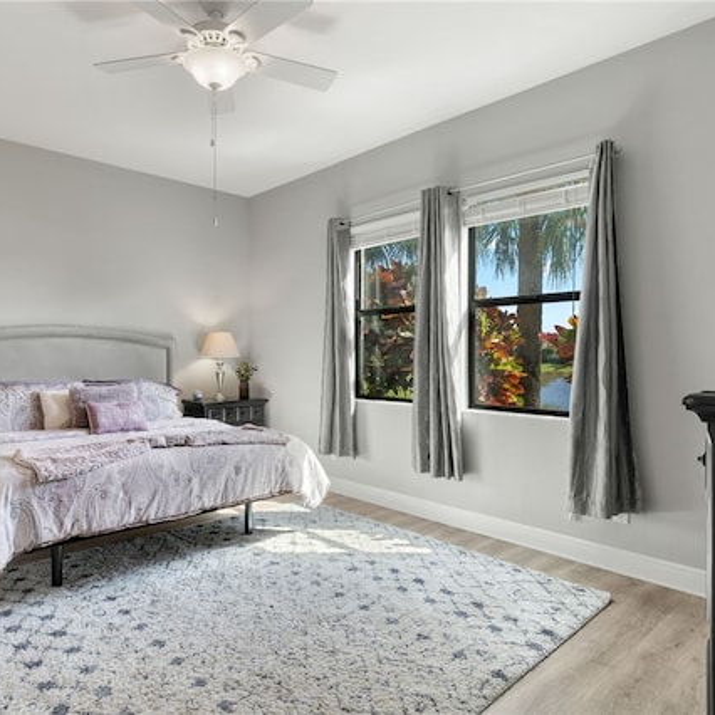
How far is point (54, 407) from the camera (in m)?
4.074
